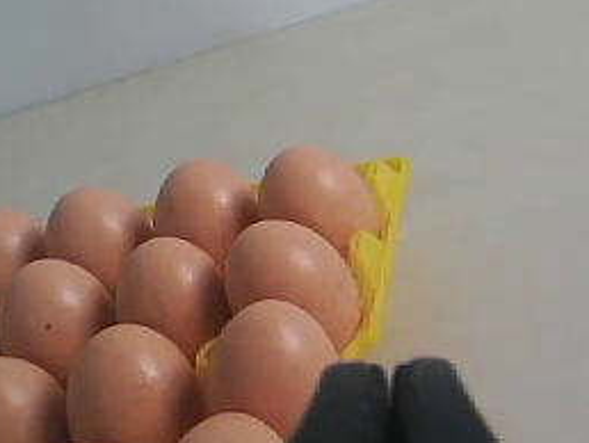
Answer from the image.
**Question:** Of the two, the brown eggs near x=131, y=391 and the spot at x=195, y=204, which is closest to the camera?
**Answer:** The brown eggs near x=131, y=391 is closer.

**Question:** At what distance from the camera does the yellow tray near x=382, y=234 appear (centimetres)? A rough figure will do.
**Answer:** The depth is 42 centimeters.

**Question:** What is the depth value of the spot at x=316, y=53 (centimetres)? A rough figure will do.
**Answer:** It's roughly 66 centimeters from the lens.

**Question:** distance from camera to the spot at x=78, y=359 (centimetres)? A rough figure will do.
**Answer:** That's 37 centimeters.

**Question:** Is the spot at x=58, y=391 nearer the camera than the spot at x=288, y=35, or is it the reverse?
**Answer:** The spot at x=58, y=391 is closest.

